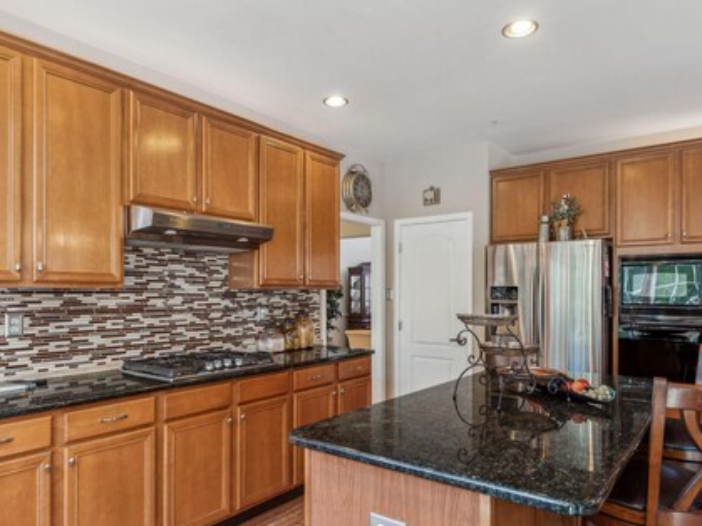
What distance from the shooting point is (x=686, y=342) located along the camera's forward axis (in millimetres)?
3567

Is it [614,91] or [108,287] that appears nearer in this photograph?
[108,287]

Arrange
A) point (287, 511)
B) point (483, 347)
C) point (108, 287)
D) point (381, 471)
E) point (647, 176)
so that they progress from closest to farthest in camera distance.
point (381, 471)
point (483, 347)
point (108, 287)
point (287, 511)
point (647, 176)

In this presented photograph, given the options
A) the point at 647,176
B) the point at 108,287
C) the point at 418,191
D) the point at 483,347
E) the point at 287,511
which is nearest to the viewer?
the point at 483,347

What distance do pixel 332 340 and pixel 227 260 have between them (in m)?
1.64

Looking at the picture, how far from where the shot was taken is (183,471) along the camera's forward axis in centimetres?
254

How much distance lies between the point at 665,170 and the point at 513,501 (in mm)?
3507

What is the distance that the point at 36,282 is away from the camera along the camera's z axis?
7.39 ft

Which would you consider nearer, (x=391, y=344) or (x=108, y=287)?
(x=108, y=287)

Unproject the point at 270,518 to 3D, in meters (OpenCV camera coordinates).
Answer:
(-0.48, 1.54, 2.97)

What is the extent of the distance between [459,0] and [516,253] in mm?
2260

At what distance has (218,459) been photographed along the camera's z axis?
8.93 ft

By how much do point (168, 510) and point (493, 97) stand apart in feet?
10.5

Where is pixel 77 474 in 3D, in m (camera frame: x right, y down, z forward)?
(-1.18, 0.91, 2.12)

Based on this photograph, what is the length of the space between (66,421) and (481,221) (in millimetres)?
3532

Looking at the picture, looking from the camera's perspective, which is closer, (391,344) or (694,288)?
(694,288)

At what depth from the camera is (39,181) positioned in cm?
229

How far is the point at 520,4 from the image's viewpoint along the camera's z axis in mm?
2401

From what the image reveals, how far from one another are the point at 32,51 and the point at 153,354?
1689 millimetres

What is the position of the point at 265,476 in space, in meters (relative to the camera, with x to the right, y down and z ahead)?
(-0.52, 1.29, 2.99)

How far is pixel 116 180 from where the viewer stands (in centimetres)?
257

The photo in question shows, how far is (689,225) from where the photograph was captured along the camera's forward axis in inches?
145

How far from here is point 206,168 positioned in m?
3.03
